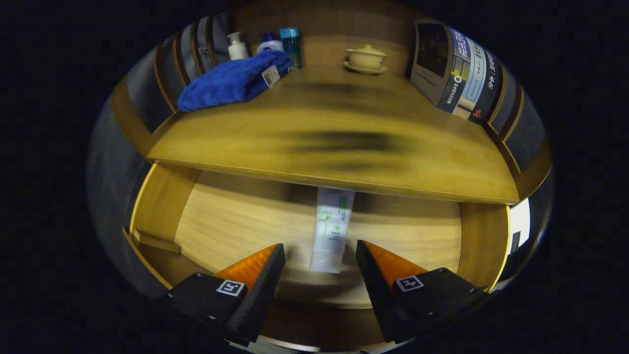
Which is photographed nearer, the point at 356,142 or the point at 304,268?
the point at 356,142

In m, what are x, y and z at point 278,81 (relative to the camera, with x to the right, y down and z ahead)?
(-0.074, -0.215, 0.234)

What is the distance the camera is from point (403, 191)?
11.2 centimetres

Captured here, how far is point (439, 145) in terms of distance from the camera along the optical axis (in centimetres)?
13.3

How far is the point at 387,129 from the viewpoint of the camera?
14.7cm

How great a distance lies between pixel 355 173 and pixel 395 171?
0.111 feet

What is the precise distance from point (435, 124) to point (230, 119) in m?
0.268

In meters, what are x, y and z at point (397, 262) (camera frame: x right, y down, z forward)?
(0.056, 0.065, 0.092)

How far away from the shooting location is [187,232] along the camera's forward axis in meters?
0.191

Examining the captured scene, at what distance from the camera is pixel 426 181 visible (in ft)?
0.364

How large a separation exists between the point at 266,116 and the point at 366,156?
0.128m

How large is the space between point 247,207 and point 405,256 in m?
0.229

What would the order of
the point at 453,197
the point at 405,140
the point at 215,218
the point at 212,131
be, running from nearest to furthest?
the point at 453,197
the point at 405,140
the point at 212,131
the point at 215,218

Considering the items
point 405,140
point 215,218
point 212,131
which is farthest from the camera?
point 215,218

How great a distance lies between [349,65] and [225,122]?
276mm

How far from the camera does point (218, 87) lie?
16.0cm

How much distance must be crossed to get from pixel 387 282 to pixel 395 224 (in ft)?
0.435

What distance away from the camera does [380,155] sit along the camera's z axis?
12.8 cm

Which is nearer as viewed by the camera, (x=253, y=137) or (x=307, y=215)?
(x=253, y=137)

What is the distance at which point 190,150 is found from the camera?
0.491 feet

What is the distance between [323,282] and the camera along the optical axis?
16.1cm

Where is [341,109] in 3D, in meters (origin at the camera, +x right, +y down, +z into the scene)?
(0.026, -0.100, 0.170)
